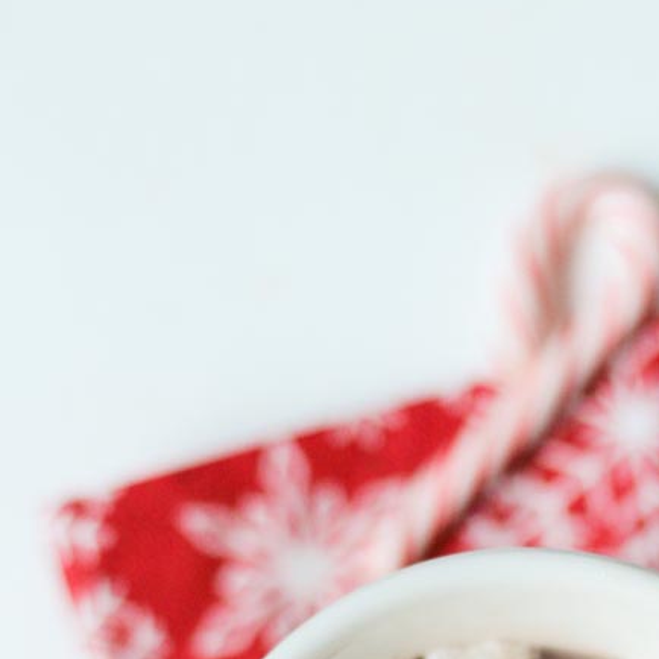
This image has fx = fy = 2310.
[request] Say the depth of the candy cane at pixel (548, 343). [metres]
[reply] About 0.365 meters
